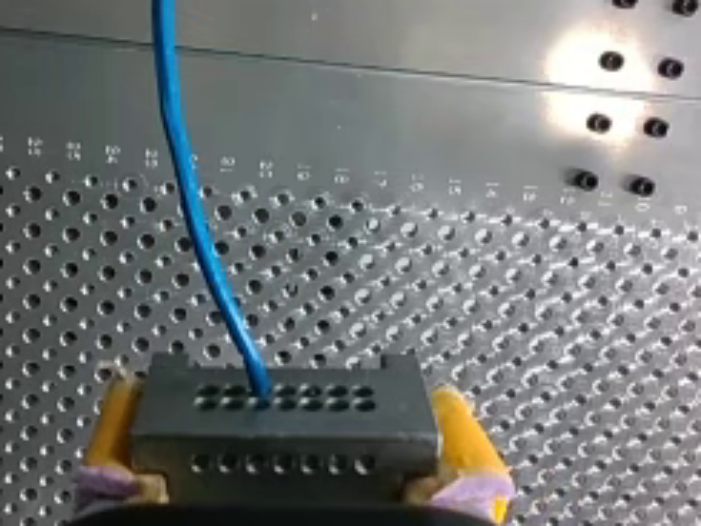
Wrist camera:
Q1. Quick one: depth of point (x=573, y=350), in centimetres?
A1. 50 cm

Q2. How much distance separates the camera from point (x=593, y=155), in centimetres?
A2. 46 cm

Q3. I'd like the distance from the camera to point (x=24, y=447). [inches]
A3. 19 in

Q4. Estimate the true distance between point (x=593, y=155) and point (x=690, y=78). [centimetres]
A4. 6 cm

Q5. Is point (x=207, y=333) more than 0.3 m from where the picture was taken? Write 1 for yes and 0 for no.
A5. 1

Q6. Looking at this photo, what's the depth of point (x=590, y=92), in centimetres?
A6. 45 cm

